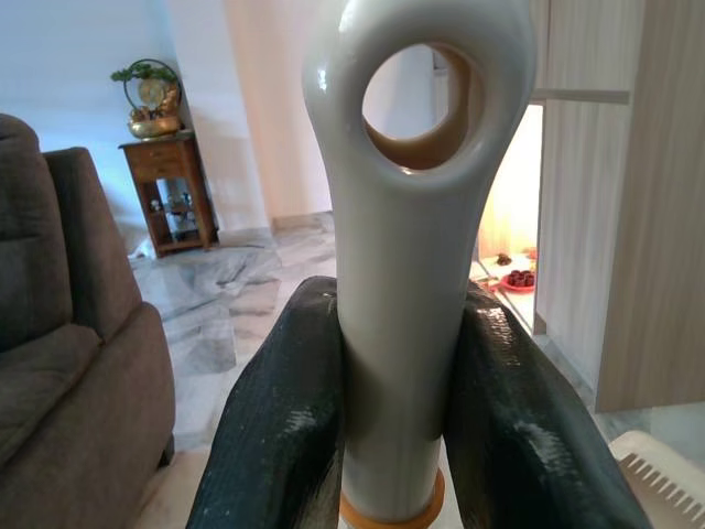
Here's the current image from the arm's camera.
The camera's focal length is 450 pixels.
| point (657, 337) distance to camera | 106.8 cm |
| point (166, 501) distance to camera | 107.2 cm |
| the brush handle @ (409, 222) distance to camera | 6.1 cm |
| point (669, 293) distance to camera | 101.9 cm |
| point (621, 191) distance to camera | 93.0 cm |
